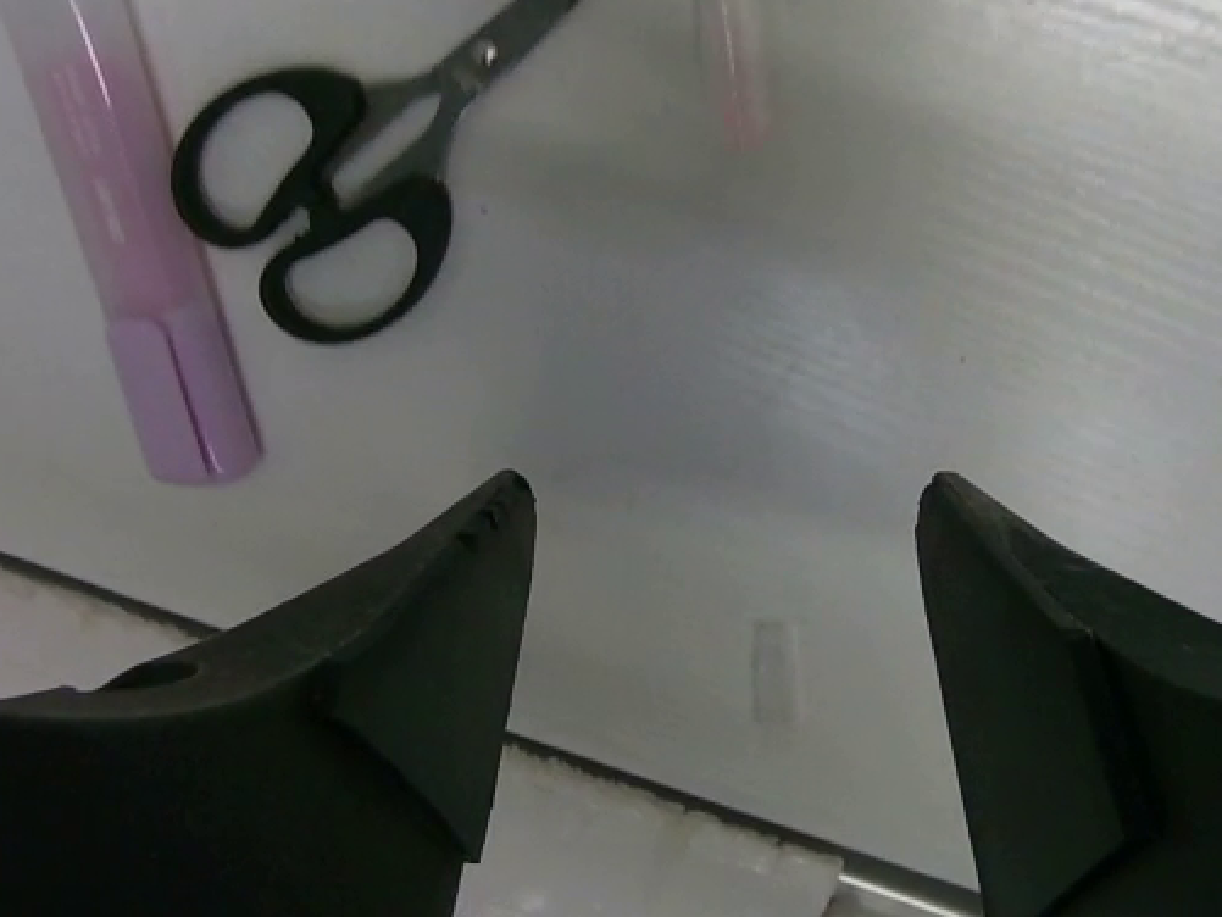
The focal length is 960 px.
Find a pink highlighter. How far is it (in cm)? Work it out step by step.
Pixel: (67, 13)
Edges: (78, 238), (171, 208)
Span in the image = sqrt((171 - 78)^2 + (238 - 208)^2) = 98 px
Actual span: about 2.1 cm
Distance = focal length * actual span / span in the image = 960 * 2.1 / 98 = 20.6 cm
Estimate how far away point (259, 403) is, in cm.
22.9
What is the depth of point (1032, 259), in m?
0.195
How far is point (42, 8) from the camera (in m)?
0.190
